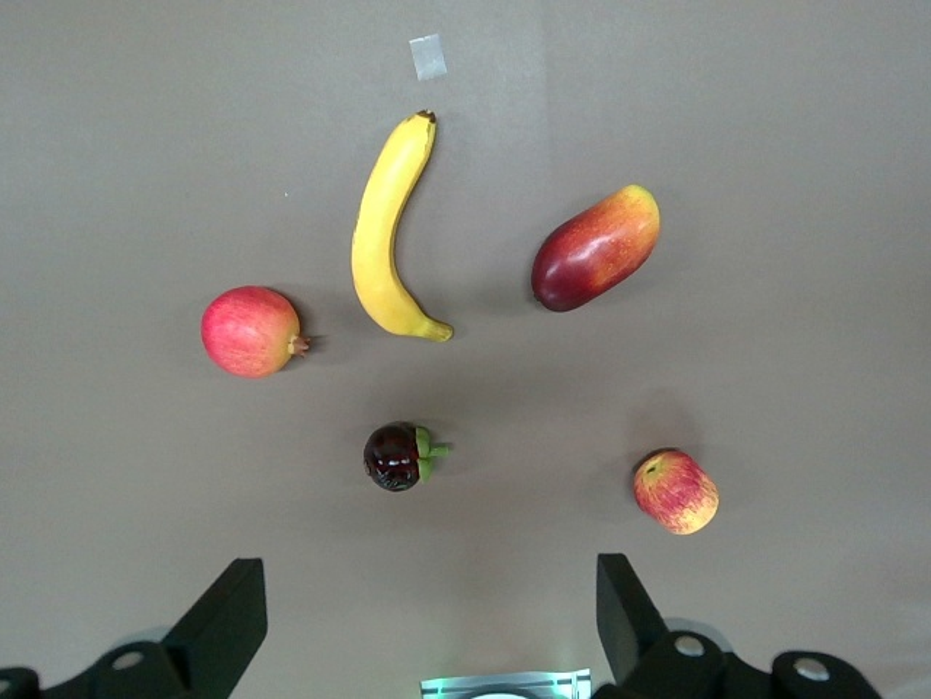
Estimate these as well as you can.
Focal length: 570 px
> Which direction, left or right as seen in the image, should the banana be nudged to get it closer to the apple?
right
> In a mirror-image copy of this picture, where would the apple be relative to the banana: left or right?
left
